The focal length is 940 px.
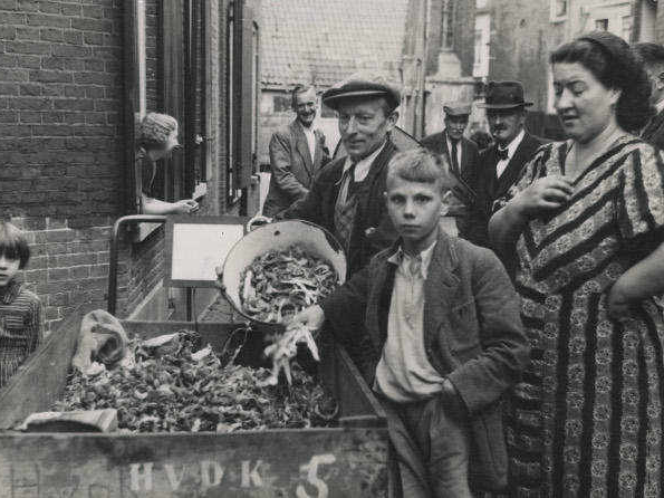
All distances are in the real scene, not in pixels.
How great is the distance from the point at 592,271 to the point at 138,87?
432 centimetres

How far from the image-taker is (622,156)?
349 cm

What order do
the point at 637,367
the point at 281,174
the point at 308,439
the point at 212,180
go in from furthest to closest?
the point at 212,180
the point at 281,174
the point at 637,367
the point at 308,439

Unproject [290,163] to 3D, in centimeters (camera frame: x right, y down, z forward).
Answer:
(-41, -85, 932)

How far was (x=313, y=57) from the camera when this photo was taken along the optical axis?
113 feet

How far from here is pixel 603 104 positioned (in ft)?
11.7

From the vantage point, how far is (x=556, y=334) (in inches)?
141

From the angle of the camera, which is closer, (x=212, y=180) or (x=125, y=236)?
(x=125, y=236)

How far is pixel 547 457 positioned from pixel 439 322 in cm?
71

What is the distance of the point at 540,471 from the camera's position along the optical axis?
369cm

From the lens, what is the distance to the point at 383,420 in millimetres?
2897

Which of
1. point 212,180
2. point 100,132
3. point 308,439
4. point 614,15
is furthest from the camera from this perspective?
point 614,15

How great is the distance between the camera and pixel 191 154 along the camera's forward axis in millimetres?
9748

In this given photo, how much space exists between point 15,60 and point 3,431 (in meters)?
3.65

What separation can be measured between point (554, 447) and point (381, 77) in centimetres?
190

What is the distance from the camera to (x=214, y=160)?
12934 millimetres

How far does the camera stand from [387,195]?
3616 mm

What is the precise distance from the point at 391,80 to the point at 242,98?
10288 millimetres

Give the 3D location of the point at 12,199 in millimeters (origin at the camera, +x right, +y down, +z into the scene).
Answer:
(-2072, -322, 6045)

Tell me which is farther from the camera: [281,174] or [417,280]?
[281,174]

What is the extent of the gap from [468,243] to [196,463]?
4.56 ft

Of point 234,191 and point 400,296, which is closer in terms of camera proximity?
point 400,296

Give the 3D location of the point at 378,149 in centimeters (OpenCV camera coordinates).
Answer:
(22, -48, 449)
